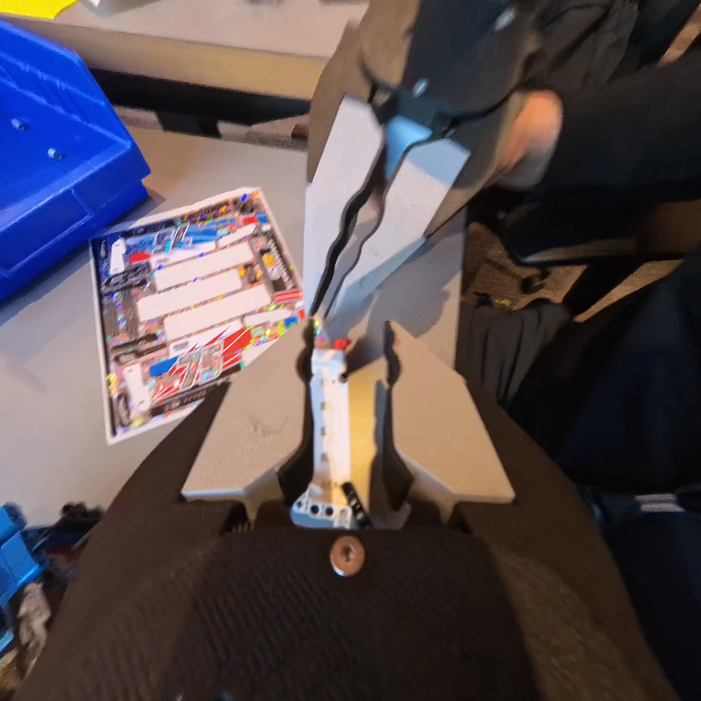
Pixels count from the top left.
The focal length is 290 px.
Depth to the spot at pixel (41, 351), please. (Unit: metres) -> Depth: 0.221 metres.
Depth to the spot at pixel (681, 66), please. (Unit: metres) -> Depth: 0.194 metres.
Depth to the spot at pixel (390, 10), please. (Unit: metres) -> Depth: 0.126 metres.
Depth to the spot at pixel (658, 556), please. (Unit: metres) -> Depth: 0.141 metres.
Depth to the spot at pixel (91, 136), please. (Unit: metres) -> Depth: 0.264 metres.
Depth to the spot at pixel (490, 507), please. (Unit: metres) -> Depth: 0.061 metres.
